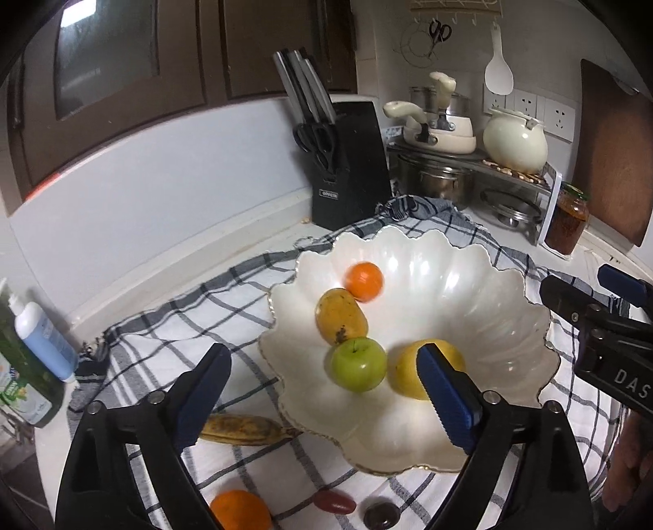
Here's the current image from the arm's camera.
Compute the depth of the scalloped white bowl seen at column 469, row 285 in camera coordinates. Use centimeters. About 27.7 centimeters.
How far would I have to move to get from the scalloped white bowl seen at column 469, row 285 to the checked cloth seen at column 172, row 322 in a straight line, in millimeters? Approximately 395 millimeters.
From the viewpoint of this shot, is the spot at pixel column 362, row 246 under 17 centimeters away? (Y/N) N
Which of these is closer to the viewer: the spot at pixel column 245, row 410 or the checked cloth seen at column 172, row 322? The spot at pixel column 245, row 410, by the look of it.
